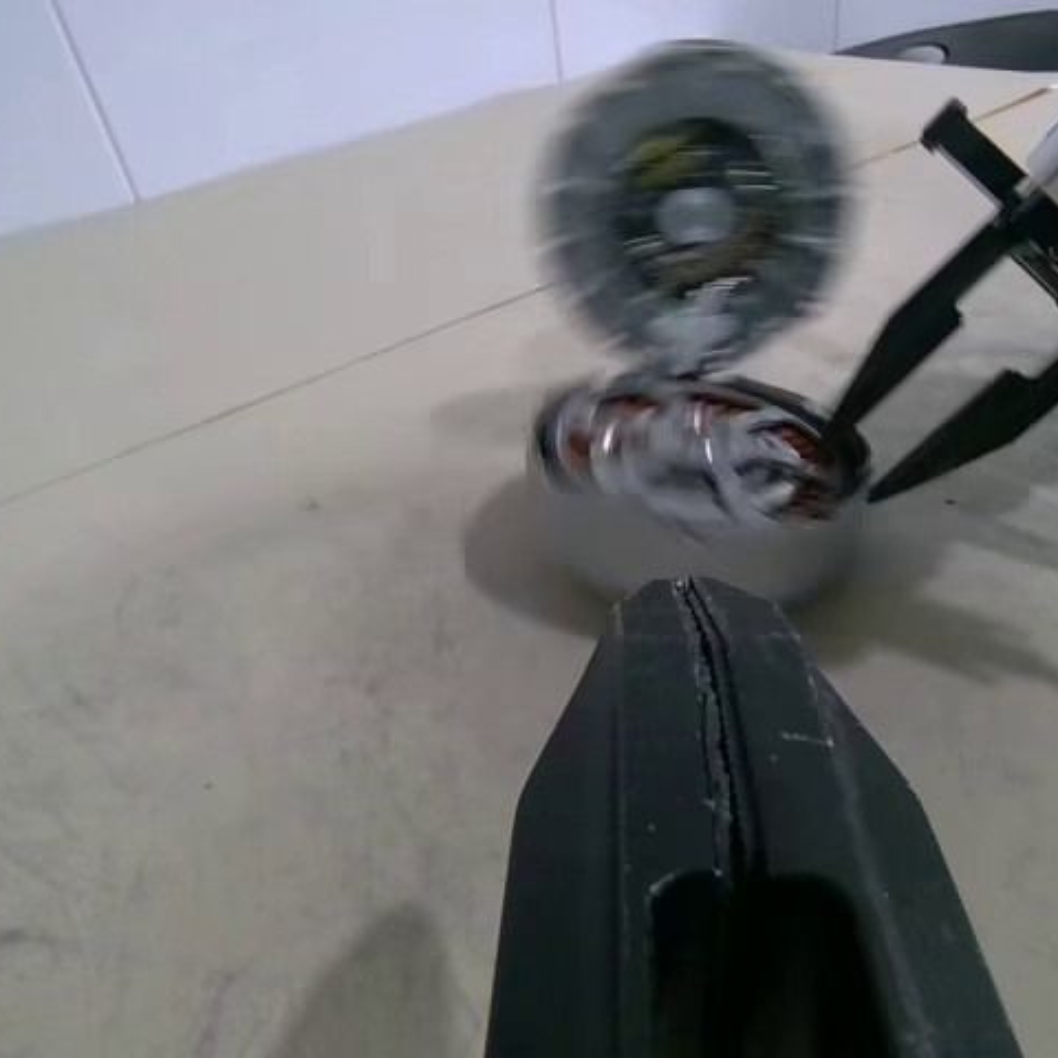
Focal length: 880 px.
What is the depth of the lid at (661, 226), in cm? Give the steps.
Real size ≈ 7.6 cm
Endpoints: (566, 292), (822, 115)
Apparent size = √((822 - 566)² + (292 - 115)²) = 311 px
Depth = focal length × real size / apparent size = 880 × 7.6 / 311 = 21.5 cm
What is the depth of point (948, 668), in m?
0.217
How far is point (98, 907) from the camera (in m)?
0.181
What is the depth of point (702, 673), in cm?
7.3
